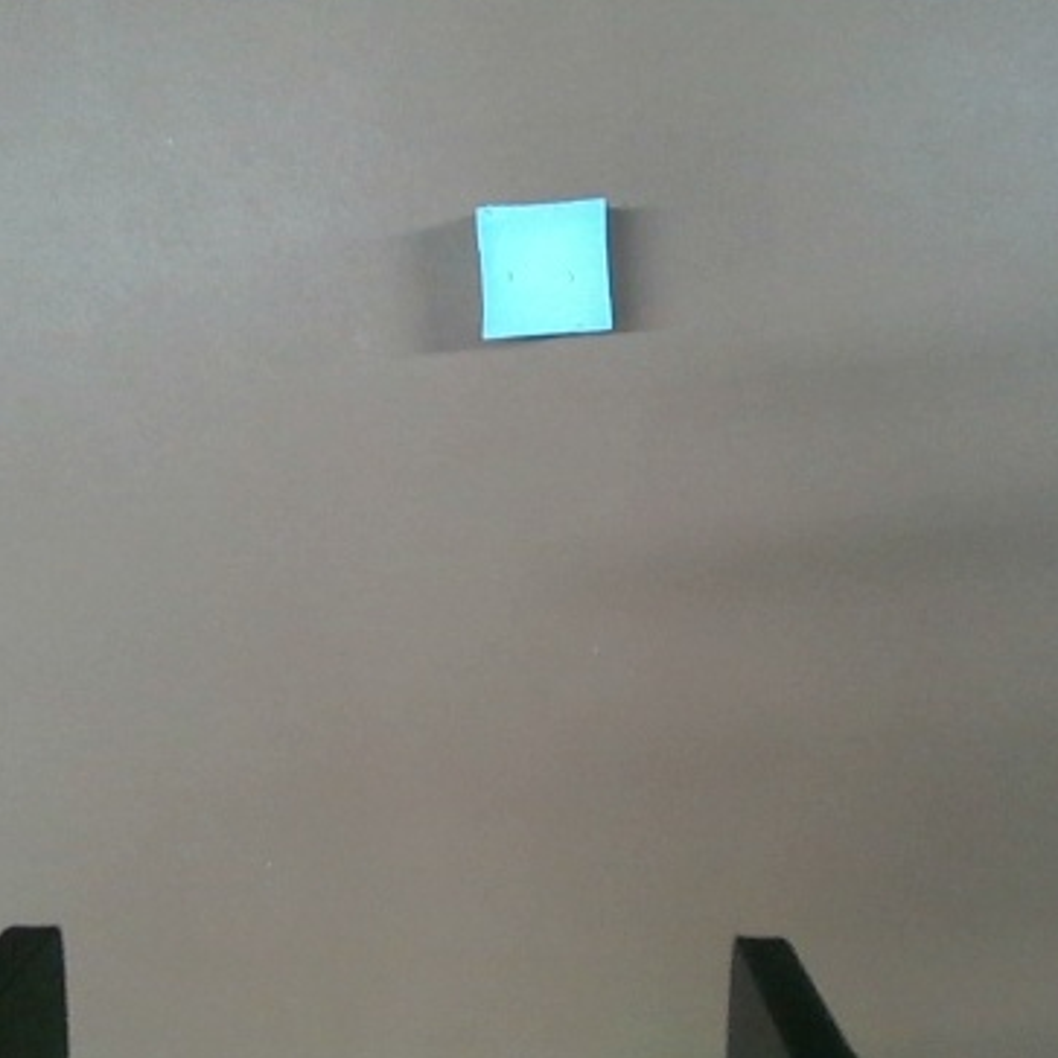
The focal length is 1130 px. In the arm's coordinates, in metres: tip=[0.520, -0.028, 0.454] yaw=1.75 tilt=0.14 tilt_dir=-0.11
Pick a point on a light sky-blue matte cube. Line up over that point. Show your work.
Light sky-blue matte cube: at (540, 249)
Spot straight below the gripper: (482, 508)
Error right in the picture ≈ 0.032 m
Error up in the picture ≈ 0.129 m
Picture right, in the arm's axes = (cos(yaw), sin(yaw)) = (cos(1.75), sin(1.75)) = (-0.178, 0.984)
Picture up, in the arm's axes = (-sin(yaw), cos(yaw)) = (-0.984, -0.178)
Move = error right × picture right + error up × picture up = 0.032 × (-0.178, 0.984) + 0.129 × (-0.984, -0.178) = (-0.133, 0.009) m
Goal = tip + move = (0.520, -0.028) + (-0.133, 0.009) = (0.387, -0.019) m
Length of the move = √((-0.133)² + 0.009²) = 0.133 m
Lined up already (within 0.02 m)? 0.133 ≥ 0.02, so no
